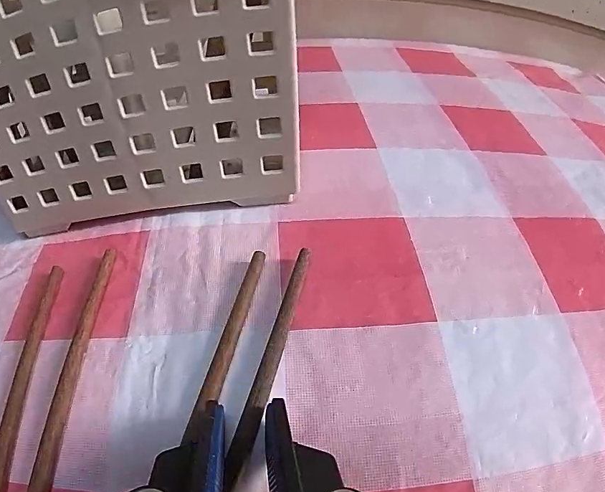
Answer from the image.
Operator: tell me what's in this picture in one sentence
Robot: a gripper reaches toward some brown wooden sticks that look like chopsticks, lying on a red and white checked cloth in front of a pale plastic basket with square holes.
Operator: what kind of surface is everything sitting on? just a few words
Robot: a checked tablecloth
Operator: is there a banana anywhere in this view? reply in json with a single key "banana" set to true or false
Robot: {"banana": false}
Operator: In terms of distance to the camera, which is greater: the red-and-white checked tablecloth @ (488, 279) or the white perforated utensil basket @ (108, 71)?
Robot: The red-and-white checked tablecloth.
